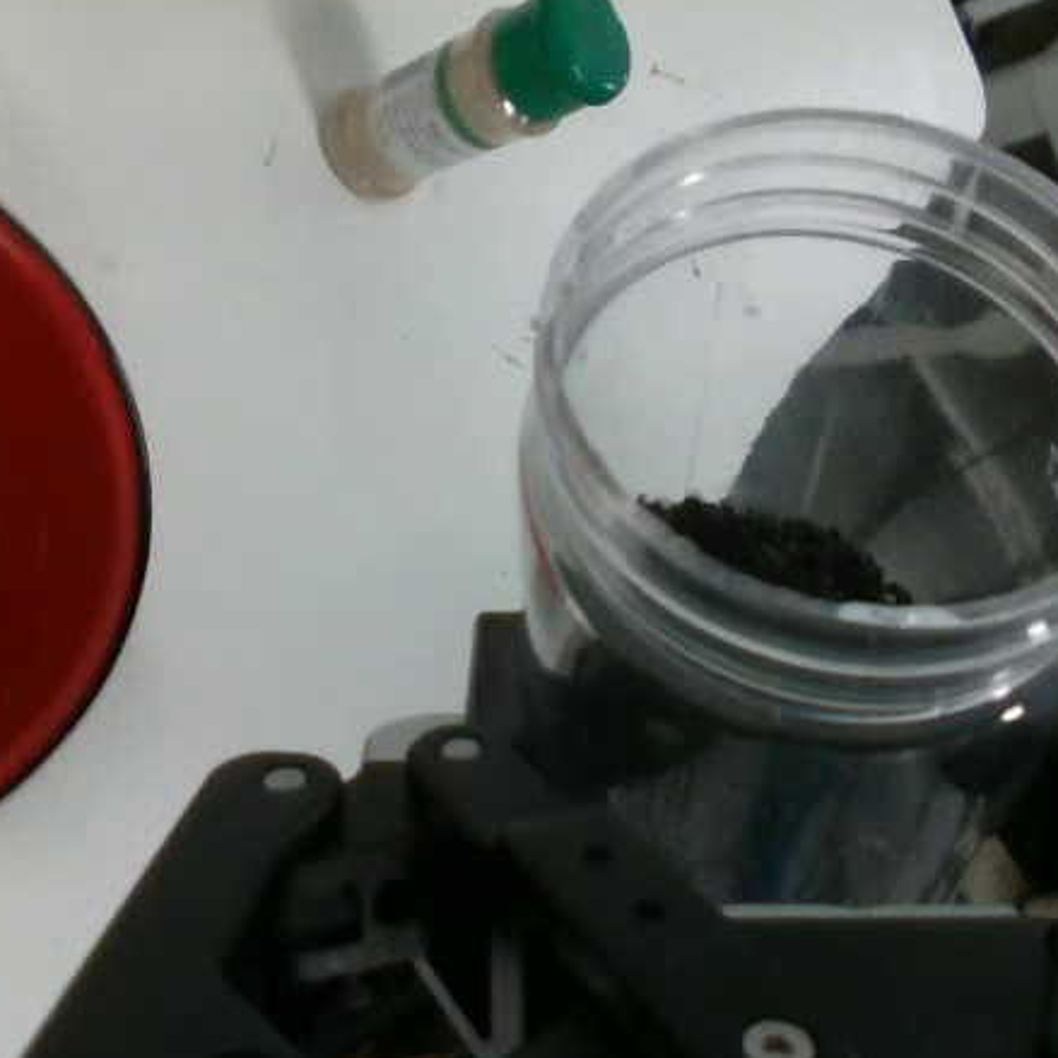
<question>Would the spice bottle near (541, 61) make it through a 4.6 cm-wide passage? Answer yes or no.</question>
<answer>Yes.</answer>
